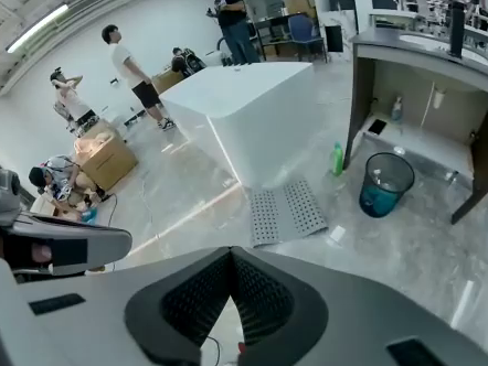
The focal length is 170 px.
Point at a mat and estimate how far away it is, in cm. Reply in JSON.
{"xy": [284, 211], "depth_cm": 92.9}
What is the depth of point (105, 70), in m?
2.928
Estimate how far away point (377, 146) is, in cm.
96.8
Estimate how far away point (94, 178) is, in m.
1.694
